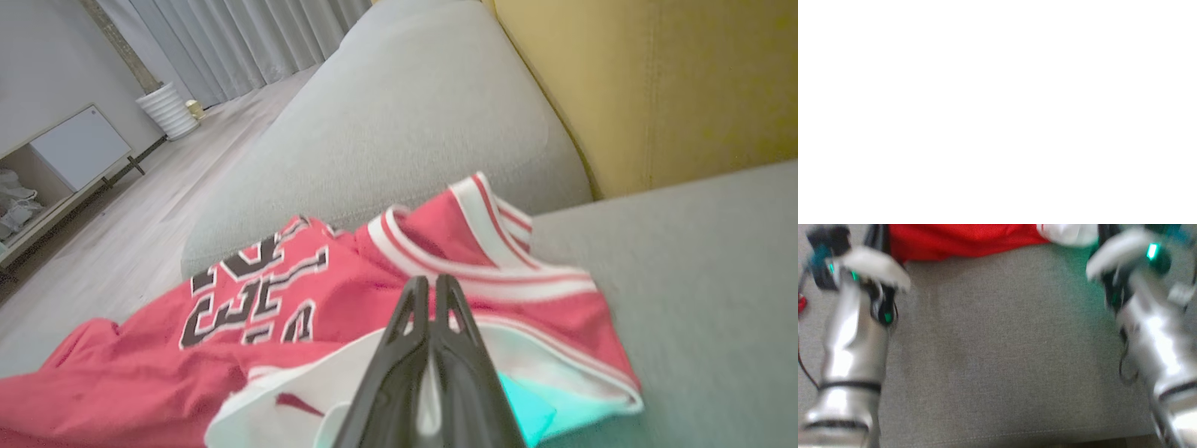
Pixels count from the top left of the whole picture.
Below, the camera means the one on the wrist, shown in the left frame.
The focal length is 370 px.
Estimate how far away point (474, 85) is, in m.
0.542
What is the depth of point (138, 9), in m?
3.059
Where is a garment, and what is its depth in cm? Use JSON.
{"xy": [135, 401], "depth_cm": 17.9}
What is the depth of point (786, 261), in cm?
17.3
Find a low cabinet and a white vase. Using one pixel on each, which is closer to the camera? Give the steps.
Low cabinet: at (23, 183), depth ≈ 195.6 cm
White vase: at (164, 108), depth ≈ 286.3 cm
Compare the depths: 195.6 < 286.3
Closer to the camera: low cabinet
